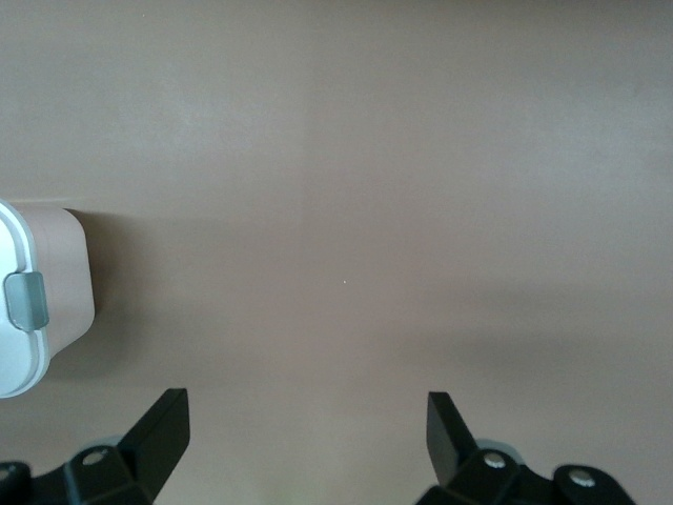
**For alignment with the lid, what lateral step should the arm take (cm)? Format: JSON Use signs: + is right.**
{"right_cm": -32.5}

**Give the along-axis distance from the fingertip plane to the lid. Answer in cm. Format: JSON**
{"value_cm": 27.1}

